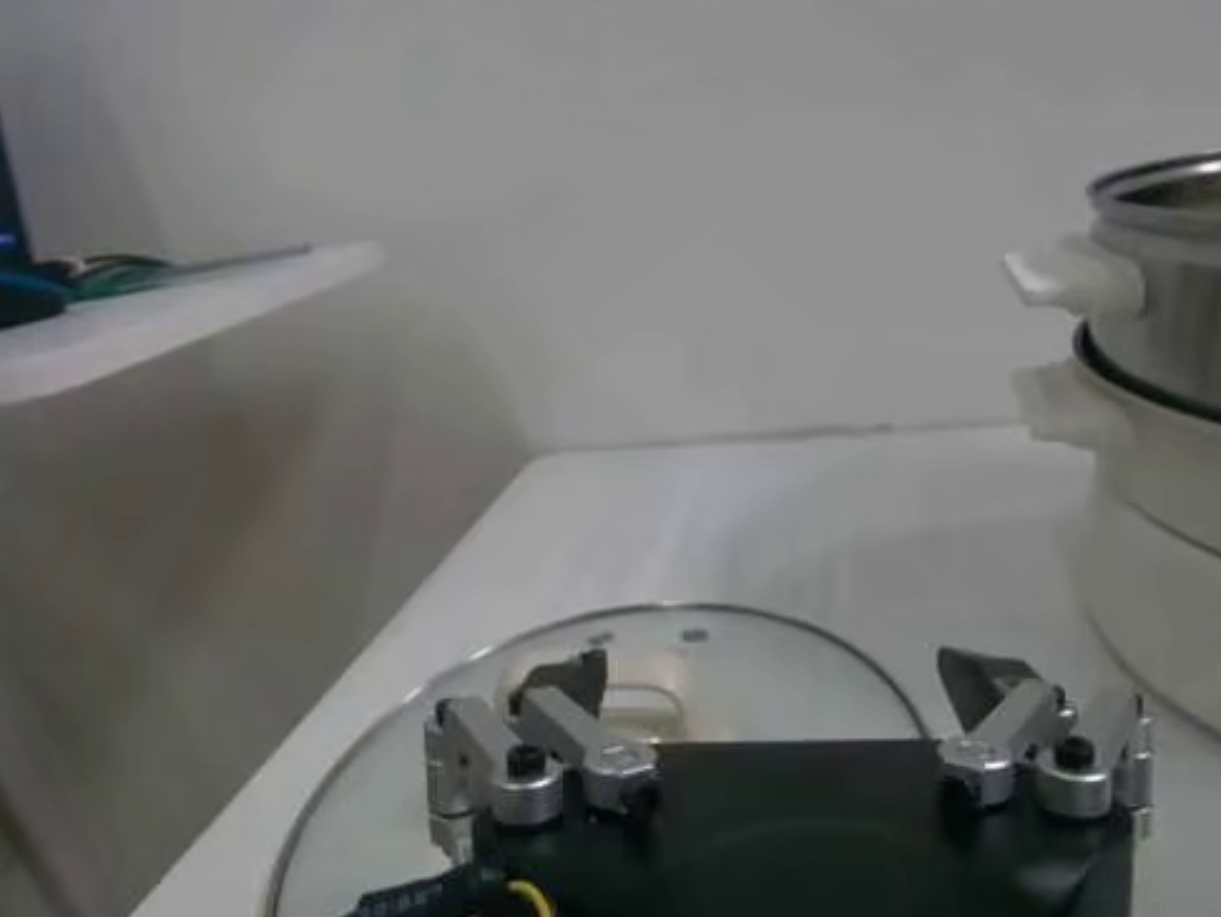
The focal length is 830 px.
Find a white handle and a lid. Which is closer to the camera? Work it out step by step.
White handle: pixel (1066, 275), depth: about 33.7 cm
Lid: pixel (719, 672), depth: about 43.3 cm
Comparison: 33.7 < 43.3
Answer: white handle
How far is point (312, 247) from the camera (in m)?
0.69
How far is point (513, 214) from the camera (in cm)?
68.5
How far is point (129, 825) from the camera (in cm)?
106.2
